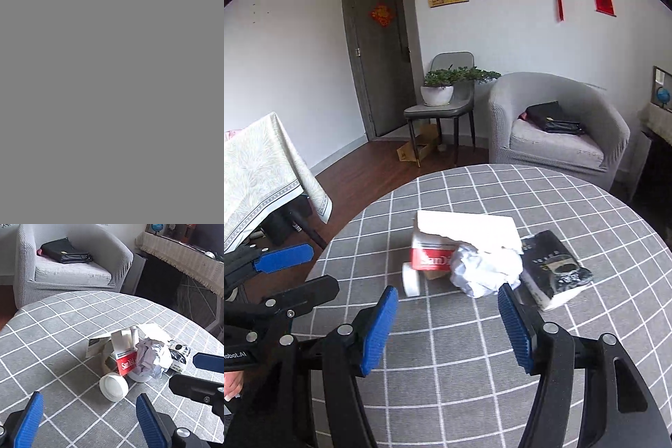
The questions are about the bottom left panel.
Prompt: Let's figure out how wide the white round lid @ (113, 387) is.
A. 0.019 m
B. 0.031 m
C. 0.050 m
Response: B

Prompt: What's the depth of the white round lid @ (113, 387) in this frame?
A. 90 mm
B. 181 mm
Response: B

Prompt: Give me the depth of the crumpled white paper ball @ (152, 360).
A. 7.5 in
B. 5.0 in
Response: A

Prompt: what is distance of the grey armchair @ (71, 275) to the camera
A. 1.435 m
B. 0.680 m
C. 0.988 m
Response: C

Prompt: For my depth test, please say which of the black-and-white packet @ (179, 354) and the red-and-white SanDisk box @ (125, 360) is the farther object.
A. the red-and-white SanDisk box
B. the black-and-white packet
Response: B

